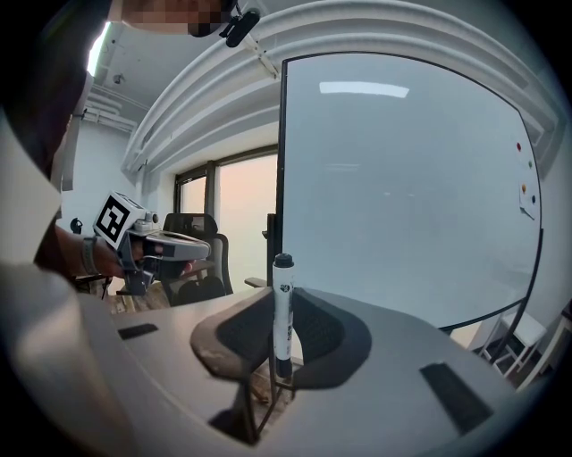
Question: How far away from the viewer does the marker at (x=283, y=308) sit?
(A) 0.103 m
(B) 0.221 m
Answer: A

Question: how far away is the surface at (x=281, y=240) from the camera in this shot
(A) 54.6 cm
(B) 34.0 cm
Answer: B

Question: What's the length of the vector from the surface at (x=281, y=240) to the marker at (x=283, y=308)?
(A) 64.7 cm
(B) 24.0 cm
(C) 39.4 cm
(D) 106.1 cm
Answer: B

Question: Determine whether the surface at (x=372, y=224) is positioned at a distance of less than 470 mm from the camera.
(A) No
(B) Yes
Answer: B

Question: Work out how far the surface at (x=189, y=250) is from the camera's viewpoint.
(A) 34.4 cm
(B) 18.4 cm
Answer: B

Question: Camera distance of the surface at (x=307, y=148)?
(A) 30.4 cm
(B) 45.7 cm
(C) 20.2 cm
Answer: A

